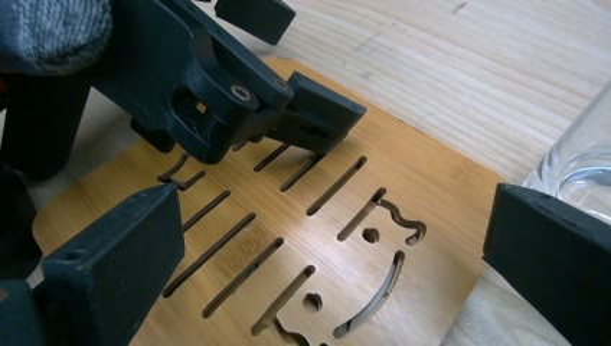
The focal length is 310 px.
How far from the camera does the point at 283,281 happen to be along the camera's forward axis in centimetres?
10.6

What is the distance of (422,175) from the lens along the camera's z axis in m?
0.127

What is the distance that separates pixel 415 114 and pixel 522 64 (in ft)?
0.260

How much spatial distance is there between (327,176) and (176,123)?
2.55 inches

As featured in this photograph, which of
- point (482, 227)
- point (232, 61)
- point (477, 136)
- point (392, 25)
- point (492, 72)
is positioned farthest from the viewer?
point (392, 25)

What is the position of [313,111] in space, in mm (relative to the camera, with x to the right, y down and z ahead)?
(3, -22, 111)

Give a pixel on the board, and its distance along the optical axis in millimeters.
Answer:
(303, 244), 113 millimeters

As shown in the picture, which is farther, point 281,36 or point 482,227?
point 281,36

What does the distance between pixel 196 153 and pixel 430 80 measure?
145mm

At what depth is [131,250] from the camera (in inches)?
2.45

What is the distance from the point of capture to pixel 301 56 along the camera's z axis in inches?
7.56

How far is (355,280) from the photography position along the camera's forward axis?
10.6 centimetres

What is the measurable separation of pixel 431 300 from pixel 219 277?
0.071 metres

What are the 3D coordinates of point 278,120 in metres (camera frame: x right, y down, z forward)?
(-0.008, -0.017, 0.101)

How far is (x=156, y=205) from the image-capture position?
7.1cm

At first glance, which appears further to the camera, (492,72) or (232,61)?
(492,72)

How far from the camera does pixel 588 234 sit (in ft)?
0.199

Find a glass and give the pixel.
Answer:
(584,157)

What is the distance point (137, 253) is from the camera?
0.210ft
